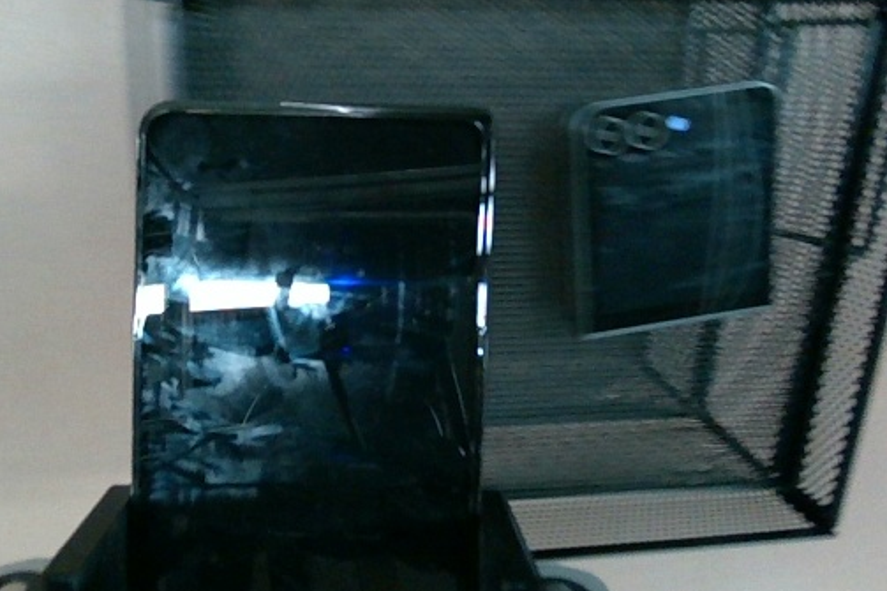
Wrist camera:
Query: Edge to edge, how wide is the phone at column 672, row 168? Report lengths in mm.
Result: 71
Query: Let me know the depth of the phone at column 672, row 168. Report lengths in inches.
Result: 9.1
